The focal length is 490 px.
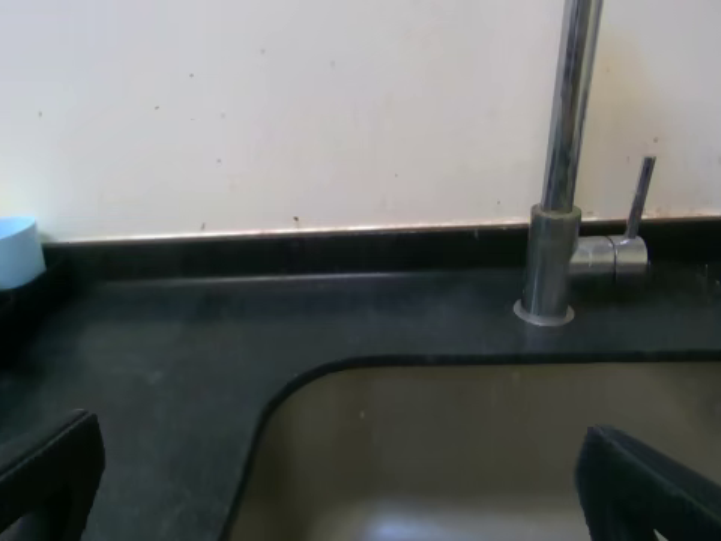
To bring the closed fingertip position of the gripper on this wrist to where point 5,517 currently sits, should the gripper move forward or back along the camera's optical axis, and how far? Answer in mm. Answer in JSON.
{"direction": "back", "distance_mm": 31}

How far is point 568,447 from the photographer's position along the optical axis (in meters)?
0.389

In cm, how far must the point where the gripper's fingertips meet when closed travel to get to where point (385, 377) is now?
27.7

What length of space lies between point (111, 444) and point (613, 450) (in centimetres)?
32.1

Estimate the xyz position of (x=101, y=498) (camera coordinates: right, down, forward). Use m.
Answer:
(-0.152, 0.133, 0.280)

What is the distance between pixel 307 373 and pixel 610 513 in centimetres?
29.6

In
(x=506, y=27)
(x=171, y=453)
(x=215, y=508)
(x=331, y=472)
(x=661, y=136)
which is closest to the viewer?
(x=215, y=508)

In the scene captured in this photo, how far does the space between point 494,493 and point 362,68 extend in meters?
0.374

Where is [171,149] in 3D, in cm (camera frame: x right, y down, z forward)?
(-18.1, -11.6, 46.7)

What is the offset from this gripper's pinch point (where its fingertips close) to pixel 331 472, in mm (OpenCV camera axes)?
(-19, 122, 271)

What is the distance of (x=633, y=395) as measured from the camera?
37.6 centimetres

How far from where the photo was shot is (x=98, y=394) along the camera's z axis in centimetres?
36.1

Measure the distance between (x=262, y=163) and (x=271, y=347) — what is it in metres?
0.181

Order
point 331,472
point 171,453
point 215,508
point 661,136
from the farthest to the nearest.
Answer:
1. point 661,136
2. point 331,472
3. point 171,453
4. point 215,508

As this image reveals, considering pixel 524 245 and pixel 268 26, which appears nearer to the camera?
pixel 268 26

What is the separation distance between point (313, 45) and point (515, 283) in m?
0.279

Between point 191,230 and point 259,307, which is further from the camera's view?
point 191,230

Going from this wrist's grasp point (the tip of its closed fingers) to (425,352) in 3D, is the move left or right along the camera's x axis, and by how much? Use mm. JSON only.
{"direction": "right", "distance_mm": 53}

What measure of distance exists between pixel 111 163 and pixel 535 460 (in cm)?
46.9

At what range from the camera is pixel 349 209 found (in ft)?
1.594

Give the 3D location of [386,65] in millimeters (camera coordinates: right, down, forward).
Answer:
(23, -178, 428)

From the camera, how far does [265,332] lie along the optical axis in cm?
41.8

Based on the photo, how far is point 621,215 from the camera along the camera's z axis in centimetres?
48.3

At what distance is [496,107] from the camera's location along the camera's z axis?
44.1 cm

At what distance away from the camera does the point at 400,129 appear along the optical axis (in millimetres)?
452

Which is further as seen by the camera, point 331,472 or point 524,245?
point 524,245

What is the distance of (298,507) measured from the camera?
341 mm
